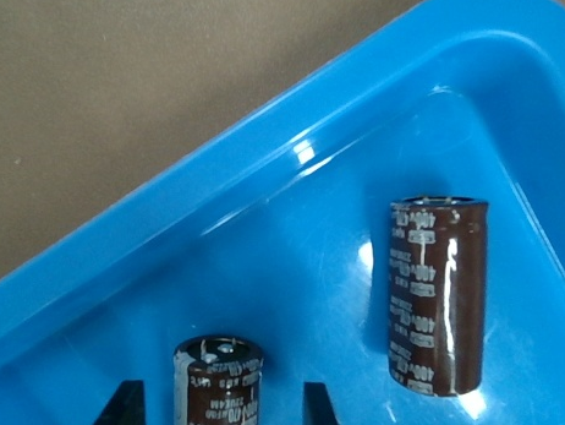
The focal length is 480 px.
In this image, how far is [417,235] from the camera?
14.9 centimetres

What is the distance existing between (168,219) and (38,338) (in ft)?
0.243

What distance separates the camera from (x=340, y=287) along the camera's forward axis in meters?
0.173

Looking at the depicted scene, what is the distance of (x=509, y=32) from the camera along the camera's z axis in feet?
0.453

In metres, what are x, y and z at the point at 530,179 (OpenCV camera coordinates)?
(0.085, -0.011, 0.168)

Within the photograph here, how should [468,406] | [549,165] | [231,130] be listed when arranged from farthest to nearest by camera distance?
[468,406] → [549,165] → [231,130]

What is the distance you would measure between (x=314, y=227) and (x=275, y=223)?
0.014 meters

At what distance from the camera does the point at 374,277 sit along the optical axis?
0.174 m

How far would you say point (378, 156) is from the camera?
0.552 ft

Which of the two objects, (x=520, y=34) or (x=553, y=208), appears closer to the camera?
(x=520, y=34)

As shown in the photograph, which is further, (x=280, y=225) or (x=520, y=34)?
(x=280, y=225)

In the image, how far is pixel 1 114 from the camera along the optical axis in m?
0.160

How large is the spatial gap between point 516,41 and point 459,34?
17 mm

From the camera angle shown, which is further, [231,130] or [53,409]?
[53,409]

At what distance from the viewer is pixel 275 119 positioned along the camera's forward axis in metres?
0.135

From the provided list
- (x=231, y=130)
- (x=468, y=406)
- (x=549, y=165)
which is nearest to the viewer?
(x=231, y=130)

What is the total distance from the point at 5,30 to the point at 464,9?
0.475ft

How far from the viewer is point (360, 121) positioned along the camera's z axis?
15.7 centimetres

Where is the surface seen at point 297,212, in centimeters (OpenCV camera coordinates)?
(0.5, 0.0, 16.8)

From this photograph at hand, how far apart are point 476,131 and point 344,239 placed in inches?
2.29

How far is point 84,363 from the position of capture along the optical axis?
169 mm

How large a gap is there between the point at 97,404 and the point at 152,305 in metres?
0.046

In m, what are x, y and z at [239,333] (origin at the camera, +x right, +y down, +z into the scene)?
(-0.016, 0.045, 0.173)
